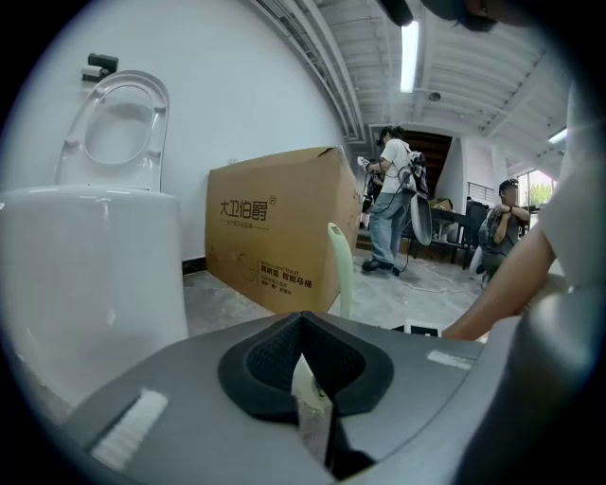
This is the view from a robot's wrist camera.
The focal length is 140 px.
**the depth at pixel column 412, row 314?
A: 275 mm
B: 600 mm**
B

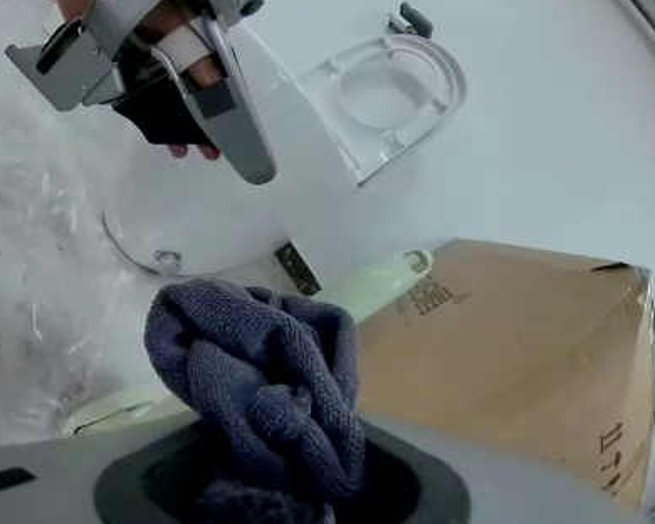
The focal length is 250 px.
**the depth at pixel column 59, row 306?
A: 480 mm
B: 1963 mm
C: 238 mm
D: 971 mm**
C

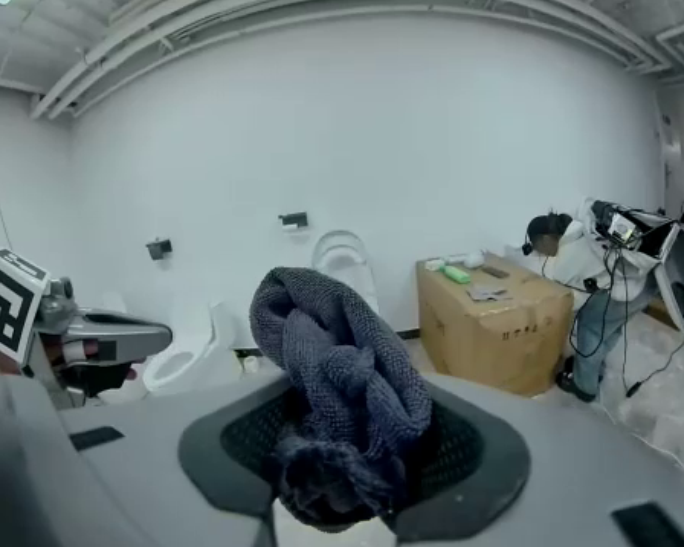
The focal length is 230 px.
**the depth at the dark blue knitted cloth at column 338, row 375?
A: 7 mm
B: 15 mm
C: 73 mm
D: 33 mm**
C

